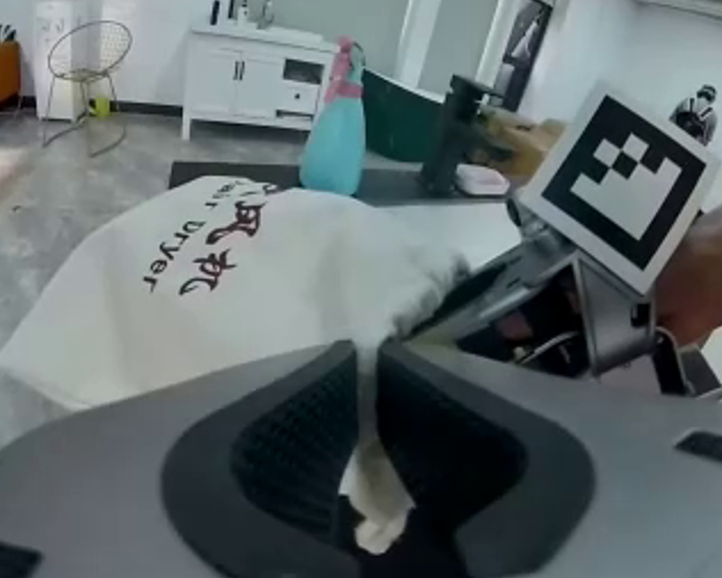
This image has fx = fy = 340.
[request] the spot at (x=620, y=202) vs the spot at (x=439, y=181), which is further away
a) the spot at (x=620, y=202) b) the spot at (x=439, y=181)
[reply] b
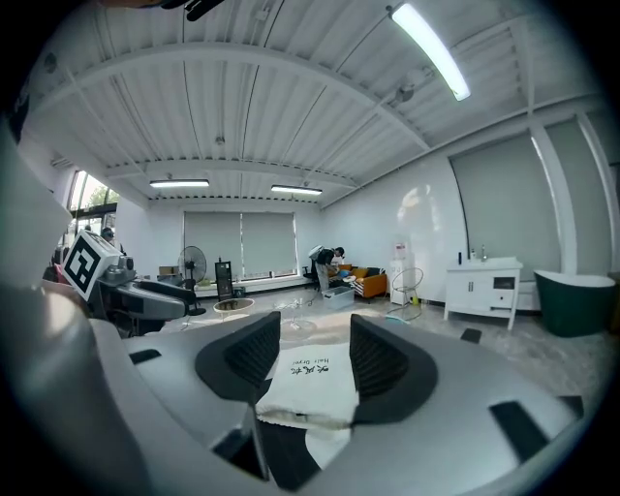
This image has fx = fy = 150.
[request] the spot at (x=362, y=226) vs the spot at (x=418, y=281), which is further away
a) the spot at (x=362, y=226) b) the spot at (x=418, y=281)
[reply] a
